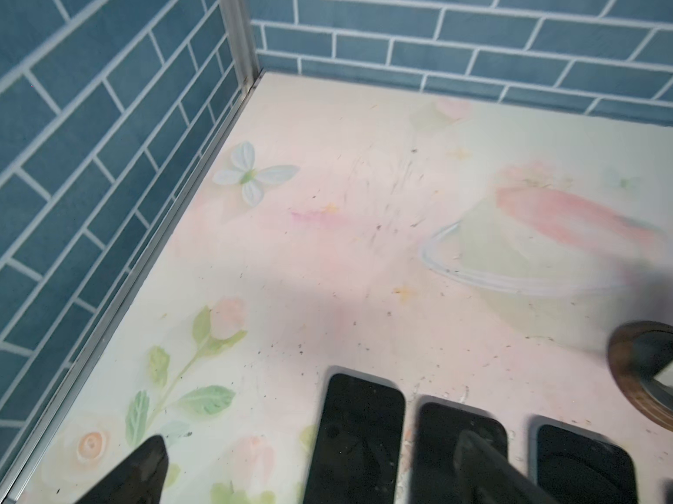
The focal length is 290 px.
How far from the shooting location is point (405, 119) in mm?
471

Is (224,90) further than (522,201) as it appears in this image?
Yes

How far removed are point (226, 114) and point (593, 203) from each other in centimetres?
56.9

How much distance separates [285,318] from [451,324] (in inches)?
6.79

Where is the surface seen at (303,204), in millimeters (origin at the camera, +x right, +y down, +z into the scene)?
(-47, -56, 386)

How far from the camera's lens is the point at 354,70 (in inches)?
21.40

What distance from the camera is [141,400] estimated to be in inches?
10.19

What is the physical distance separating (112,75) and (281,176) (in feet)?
0.689

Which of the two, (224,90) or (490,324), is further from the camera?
(224,90)

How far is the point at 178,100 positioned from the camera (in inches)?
16.50

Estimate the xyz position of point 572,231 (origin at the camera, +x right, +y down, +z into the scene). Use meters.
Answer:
(0.272, -0.020, 0.374)

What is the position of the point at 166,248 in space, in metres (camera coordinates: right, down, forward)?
(-0.213, -0.003, 0.346)

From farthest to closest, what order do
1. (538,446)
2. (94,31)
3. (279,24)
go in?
1. (279,24)
2. (94,31)
3. (538,446)

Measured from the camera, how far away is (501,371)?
0.943 ft

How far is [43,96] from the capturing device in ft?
0.811

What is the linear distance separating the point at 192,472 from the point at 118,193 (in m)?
0.307

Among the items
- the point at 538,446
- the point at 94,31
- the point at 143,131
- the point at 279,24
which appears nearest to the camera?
the point at 538,446

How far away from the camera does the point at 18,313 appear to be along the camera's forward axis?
24.8cm

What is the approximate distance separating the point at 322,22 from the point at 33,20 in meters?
0.381

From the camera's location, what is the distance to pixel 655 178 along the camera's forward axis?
41.9 cm

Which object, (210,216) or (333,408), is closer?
(333,408)

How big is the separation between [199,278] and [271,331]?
109 millimetres

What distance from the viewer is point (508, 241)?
14.34 inches
